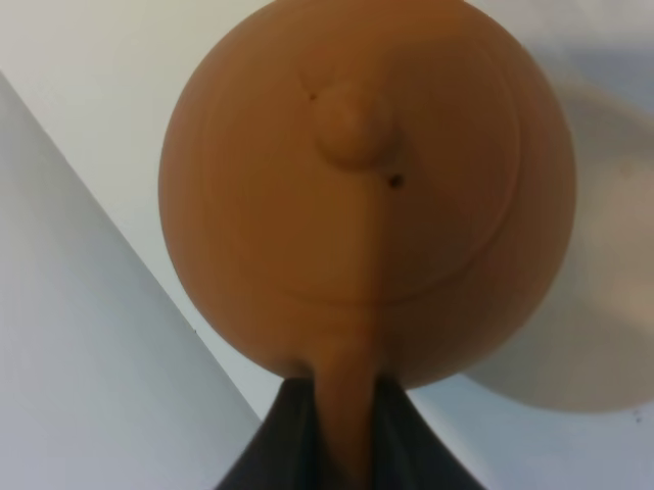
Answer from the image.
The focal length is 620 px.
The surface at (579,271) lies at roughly 18.2 cm from the camera.
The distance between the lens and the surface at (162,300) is 33.6 cm.
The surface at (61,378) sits 33.6 cm from the camera.
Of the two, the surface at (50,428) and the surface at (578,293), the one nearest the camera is the surface at (578,293).
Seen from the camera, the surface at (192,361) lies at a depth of 34.1 cm.
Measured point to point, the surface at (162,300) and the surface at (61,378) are 6.8 cm apart.
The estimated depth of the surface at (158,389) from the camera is 35.1 cm.
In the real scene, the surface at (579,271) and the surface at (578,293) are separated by 0.7 cm, point to point.
